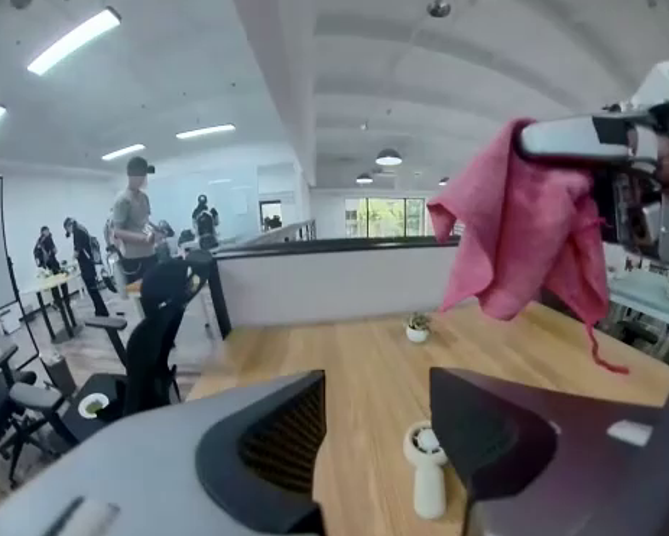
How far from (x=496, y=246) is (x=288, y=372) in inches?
20.56

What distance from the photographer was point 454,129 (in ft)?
14.570

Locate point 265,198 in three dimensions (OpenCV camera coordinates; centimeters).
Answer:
(-164.1, -159.7, 497.6)

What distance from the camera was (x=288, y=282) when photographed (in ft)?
2.392

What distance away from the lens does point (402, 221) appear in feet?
18.544

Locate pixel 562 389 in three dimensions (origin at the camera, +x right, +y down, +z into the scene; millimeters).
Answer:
(477, 274, 273)

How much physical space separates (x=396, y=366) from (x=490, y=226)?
1.500 ft

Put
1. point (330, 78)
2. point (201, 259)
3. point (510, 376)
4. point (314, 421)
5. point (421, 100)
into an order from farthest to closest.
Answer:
1. point (421, 100)
2. point (330, 78)
3. point (201, 259)
4. point (510, 376)
5. point (314, 421)

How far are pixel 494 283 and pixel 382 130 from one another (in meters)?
6.017

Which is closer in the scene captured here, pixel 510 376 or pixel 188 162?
pixel 510 376

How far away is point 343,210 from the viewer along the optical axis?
5.630 metres

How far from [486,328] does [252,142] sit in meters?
5.648

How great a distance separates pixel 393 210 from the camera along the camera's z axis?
5.596 metres

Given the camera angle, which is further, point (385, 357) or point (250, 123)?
point (250, 123)

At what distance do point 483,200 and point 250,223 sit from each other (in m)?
5.403

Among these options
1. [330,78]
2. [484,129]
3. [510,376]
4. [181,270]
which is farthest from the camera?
[484,129]

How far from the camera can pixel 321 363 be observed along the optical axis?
531 mm

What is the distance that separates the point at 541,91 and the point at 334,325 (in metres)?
5.411

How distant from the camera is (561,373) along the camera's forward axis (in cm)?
31.2

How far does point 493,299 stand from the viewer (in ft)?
0.457

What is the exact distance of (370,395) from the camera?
1.344 feet

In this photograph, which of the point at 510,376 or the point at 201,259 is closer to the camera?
the point at 510,376

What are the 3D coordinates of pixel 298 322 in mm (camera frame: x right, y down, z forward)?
(-128, 190, 754)
